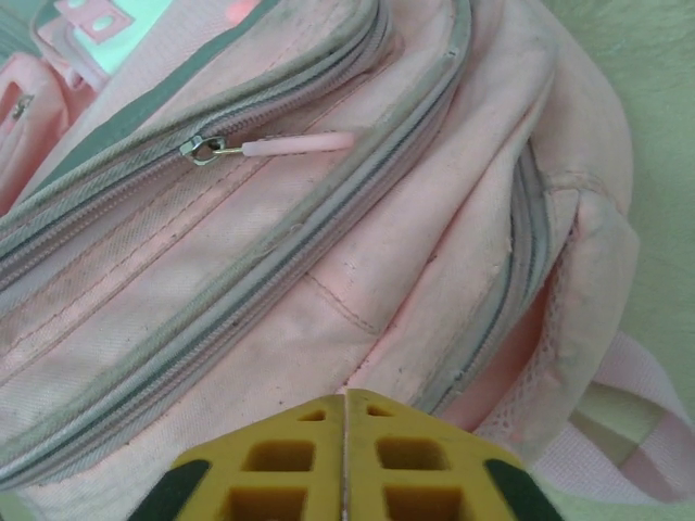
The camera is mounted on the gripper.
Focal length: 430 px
For the fingers to point right at the backpack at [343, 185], the wrist-cam view says move up.
The side-to-side move that centers the gripper on the backpack is 0.3 centimetres to the left.
Along the tool axis, the backpack sits beyond the tool tip by 7.0 centimetres.
